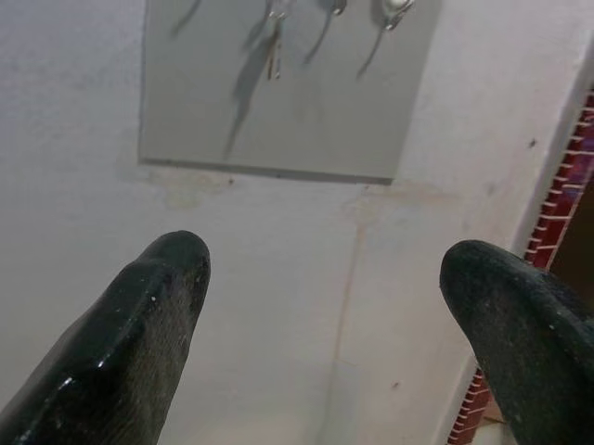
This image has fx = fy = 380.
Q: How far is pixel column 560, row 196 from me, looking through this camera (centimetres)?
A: The depth is 56.4 centimetres.
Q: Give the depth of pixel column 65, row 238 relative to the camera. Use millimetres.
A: That's 370 millimetres.
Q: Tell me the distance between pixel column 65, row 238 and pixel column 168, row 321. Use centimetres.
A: Best guess: 36.4 centimetres.
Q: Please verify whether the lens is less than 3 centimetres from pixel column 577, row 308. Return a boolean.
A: False
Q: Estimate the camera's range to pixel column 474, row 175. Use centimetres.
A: Depth: 53.1 centimetres.
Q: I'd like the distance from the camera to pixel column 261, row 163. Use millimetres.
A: About 409 millimetres.
